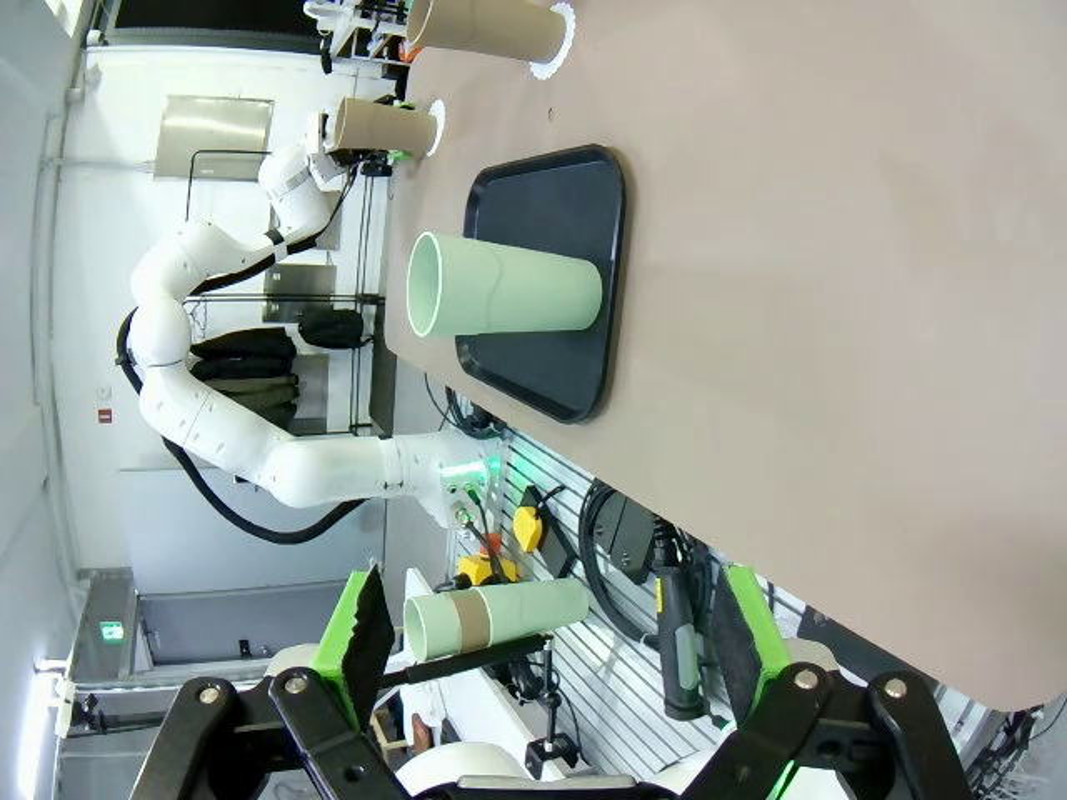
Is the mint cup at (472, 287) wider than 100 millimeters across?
no
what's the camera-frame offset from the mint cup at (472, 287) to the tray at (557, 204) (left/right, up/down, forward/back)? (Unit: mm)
71 millimeters right, 118 millimeters up and 134 millimeters forward
